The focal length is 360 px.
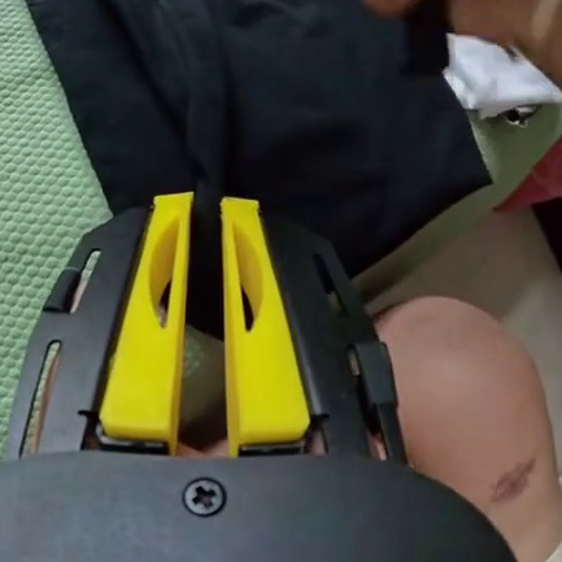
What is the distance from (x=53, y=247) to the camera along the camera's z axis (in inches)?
7.22

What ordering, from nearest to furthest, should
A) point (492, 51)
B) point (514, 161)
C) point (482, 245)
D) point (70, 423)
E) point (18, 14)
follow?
point (70, 423)
point (18, 14)
point (492, 51)
point (514, 161)
point (482, 245)

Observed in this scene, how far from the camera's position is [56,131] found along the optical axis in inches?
7.39

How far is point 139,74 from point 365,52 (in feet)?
0.59

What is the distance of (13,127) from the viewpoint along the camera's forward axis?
6.94 inches

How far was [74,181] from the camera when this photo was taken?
189mm

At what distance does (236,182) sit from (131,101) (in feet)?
0.28

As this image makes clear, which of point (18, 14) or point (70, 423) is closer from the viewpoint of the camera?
point (70, 423)

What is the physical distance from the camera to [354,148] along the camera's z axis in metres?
0.25

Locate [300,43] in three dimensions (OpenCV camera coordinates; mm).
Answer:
(21, -177, 240)

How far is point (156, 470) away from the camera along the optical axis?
0.05 m

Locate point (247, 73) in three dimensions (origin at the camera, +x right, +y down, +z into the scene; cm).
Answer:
(-1.9, -14.1, 22.4)

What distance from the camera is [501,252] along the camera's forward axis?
121.2 centimetres

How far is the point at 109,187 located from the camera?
0.19m

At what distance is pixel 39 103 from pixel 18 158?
1.71 inches

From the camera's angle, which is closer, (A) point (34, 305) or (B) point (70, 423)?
(B) point (70, 423)

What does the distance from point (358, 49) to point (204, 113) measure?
15.0cm

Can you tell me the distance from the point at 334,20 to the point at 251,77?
4.16 inches

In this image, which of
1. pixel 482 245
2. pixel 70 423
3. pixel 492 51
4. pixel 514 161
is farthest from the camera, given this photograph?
pixel 482 245

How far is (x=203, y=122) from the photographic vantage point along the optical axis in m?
0.20

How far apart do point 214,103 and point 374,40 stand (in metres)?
0.16

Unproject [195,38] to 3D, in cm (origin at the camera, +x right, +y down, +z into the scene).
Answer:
(-5.3, -16.3, 20.7)

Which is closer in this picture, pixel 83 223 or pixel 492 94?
pixel 83 223
